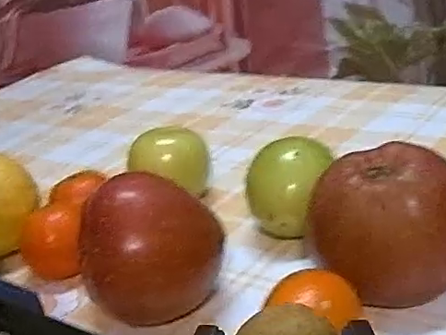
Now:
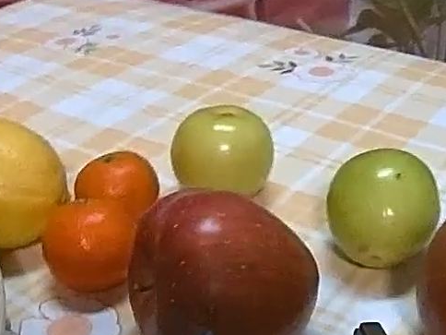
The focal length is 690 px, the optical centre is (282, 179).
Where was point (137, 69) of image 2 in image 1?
[116, 120]
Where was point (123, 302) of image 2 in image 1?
[84, 284]
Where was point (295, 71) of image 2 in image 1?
[251, 106]
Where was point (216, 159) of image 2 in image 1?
[159, 167]
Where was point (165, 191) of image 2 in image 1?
hidden
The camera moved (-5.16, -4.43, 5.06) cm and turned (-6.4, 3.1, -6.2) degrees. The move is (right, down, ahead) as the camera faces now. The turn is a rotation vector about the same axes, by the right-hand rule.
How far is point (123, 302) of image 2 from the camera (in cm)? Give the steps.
Match in image 1: (84, 284)
Lens distortion: too large to triangulate
Estimated depth ≈ 26.0 cm
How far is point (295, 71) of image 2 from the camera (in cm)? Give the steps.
Match in image 1: (251, 106)
Lens distortion: small
Without the rotation = (251, 106) rotated by (6.4, -3.1, 6.2) degrees = (225, 21)
Disparity in x = 225 − 295 = -70 px
Pixels from centre = 225 − 282 = -57 px
Depth = (focal length × move right − pixels from centre × move ahead) / disparity = (690 × (-5.16) − (-57) × 5.06) / (-70) = (-3560.4 − (-288.42)) / (-70) = -3271.98 / (-70) = 46.7 cm
